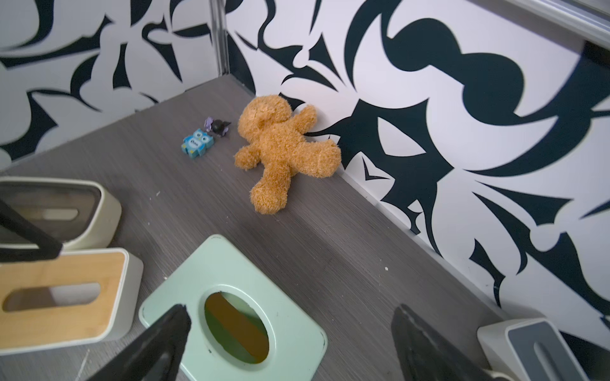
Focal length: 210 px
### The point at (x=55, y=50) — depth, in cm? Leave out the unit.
45.1

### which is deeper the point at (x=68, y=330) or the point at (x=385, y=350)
point at (x=385, y=350)

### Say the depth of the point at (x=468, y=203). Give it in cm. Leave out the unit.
43.2

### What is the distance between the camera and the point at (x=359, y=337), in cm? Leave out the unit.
40.2

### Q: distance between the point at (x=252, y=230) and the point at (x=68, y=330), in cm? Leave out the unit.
30.2

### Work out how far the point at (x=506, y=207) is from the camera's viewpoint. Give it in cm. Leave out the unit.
38.8

